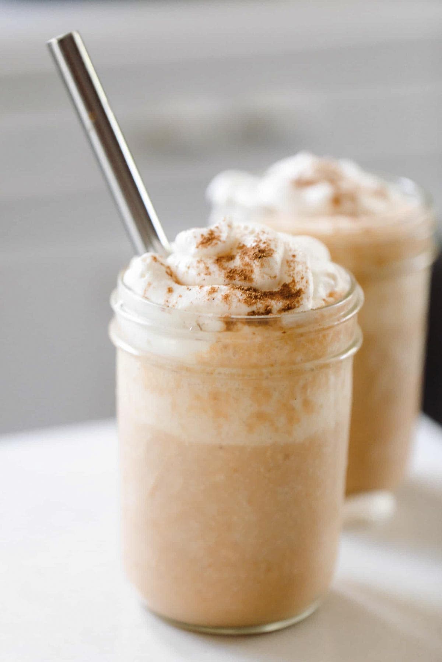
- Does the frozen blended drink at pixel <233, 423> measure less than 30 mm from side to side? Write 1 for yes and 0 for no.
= 0
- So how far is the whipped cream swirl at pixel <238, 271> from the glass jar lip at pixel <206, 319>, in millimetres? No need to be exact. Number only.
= 21
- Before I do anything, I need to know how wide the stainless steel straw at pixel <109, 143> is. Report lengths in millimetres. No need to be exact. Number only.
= 10
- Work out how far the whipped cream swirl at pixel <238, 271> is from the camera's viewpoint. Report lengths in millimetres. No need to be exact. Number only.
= 373
